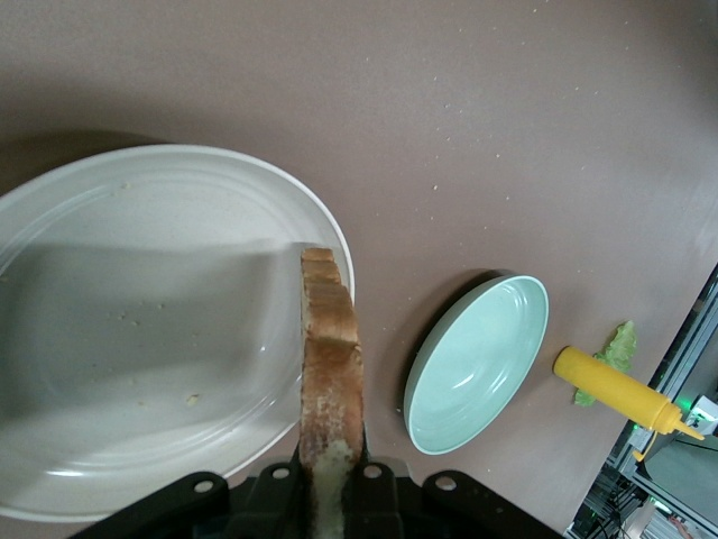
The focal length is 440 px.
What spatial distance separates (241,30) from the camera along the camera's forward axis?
0.195 metres

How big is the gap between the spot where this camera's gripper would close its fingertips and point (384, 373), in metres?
0.211

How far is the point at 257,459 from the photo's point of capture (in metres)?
0.316

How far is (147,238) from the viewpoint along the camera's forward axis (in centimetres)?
20.1

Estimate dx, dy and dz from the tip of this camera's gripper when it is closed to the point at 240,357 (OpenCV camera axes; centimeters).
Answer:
(-6.3, -1.2, 9.8)

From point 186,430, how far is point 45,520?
0.073 m

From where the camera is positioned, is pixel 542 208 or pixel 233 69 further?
pixel 542 208

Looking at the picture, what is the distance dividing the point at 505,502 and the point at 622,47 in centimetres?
44.2

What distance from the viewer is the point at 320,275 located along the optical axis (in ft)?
0.576

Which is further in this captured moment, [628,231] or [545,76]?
[628,231]

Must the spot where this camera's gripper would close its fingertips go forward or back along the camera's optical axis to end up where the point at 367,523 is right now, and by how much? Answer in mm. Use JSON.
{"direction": "back", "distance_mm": 75}

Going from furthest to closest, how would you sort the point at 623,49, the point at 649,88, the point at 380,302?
the point at 649,88 > the point at 623,49 > the point at 380,302

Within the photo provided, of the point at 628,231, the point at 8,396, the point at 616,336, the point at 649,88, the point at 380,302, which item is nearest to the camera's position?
the point at 8,396

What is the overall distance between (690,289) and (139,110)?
1.200 m

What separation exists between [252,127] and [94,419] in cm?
16.5

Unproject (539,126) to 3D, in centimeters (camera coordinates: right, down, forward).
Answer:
(14.9, -12.5, 36.6)

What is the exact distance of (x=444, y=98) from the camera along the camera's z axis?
0.942ft

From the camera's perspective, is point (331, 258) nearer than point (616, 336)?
Yes

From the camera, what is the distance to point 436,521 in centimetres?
10.4

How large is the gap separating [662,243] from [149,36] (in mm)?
802

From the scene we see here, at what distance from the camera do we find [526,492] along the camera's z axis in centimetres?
82.7

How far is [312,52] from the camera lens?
21.9cm

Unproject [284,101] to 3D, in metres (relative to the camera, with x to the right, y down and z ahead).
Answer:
(-0.040, -0.088, 0.221)

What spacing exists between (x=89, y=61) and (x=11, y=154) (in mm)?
46

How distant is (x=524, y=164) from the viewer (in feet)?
1.230

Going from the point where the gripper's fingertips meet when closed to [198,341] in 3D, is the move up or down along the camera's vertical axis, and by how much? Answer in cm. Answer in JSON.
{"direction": "up", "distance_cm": 2.5}

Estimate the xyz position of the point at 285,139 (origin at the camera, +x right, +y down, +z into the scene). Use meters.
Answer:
(-0.041, -0.071, 0.229)
